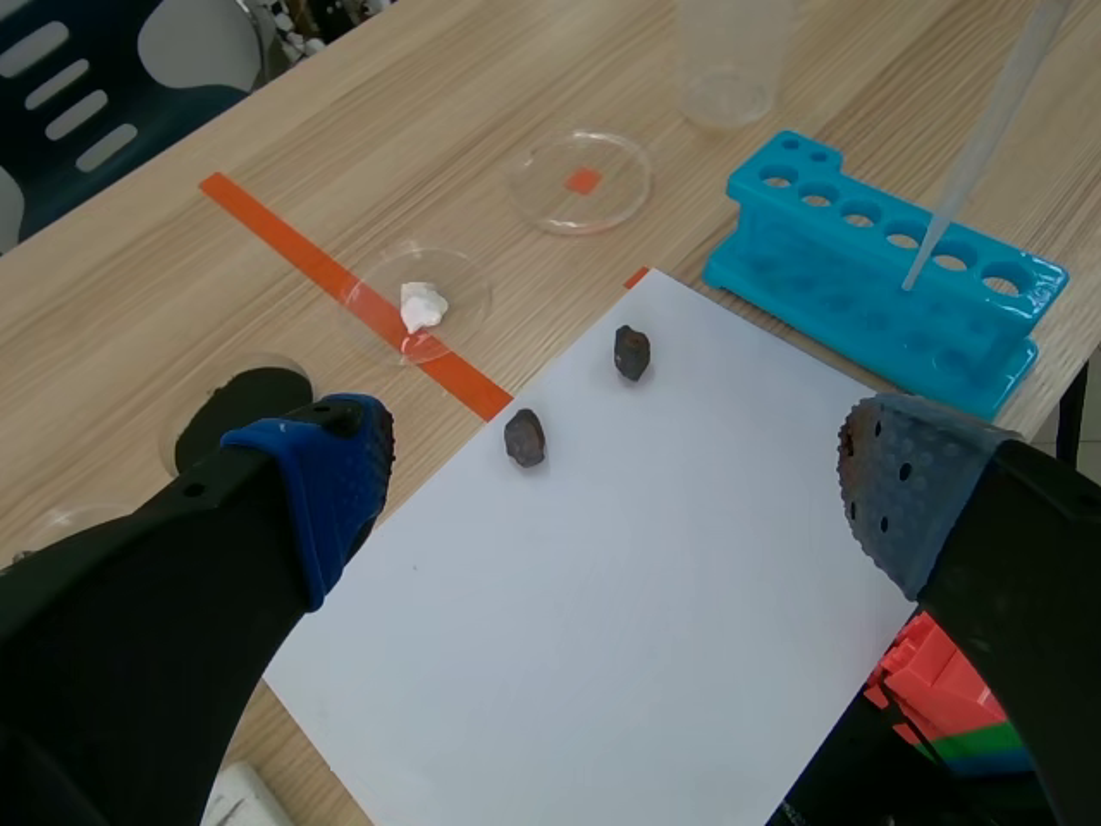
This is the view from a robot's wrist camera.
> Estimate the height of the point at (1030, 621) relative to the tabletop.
21.4 centimetres.
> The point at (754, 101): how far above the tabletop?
1.5 centimetres.
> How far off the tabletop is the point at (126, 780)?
23.2 centimetres.
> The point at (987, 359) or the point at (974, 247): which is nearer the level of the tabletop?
The point at (987, 359).
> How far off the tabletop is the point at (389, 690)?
0.0 centimetres.
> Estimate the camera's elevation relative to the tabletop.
30.3 centimetres.
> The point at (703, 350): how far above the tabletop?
0.0 centimetres.
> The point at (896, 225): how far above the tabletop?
6.1 centimetres.
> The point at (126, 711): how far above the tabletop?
23.6 centimetres.
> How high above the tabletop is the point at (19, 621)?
25.3 centimetres.
